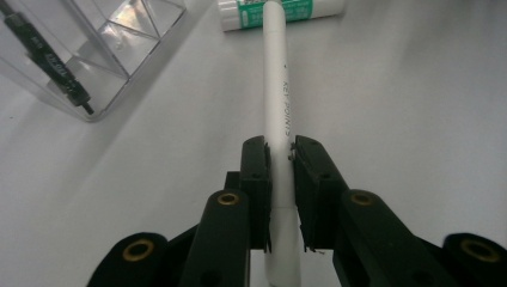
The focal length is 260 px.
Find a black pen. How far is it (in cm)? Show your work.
Location: (50, 59)
Edges: (37, 63), (53, 51)
Size in pixels = sqrt((53 - 37)^2 + (63 - 51)^2) = 20 px
Actual size: about 1.1 cm
Depth = focal length * actual size / size in pixels = 260 * 1.1 / 20 = 14.3 cm
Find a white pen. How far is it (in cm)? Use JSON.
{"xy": [276, 90], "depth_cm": 10.4}
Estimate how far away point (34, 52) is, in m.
0.14
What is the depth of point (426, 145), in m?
0.16
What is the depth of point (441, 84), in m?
0.18
